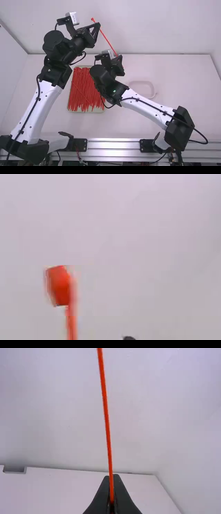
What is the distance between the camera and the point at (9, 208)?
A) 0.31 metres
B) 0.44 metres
B) 0.44 metres
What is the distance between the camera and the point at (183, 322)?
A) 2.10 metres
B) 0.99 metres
B) 0.99 metres
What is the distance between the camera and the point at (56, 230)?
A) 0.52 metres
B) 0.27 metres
A) 0.52 metres
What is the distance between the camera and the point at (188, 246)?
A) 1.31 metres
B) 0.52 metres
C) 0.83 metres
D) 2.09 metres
C) 0.83 metres
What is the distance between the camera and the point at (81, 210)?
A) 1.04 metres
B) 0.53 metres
B) 0.53 metres
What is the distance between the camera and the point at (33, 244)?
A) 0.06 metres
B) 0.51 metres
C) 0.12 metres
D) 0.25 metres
B) 0.51 metres
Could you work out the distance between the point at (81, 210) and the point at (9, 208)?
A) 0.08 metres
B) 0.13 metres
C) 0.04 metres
B) 0.13 metres
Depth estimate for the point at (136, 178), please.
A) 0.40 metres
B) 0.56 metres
B) 0.56 metres
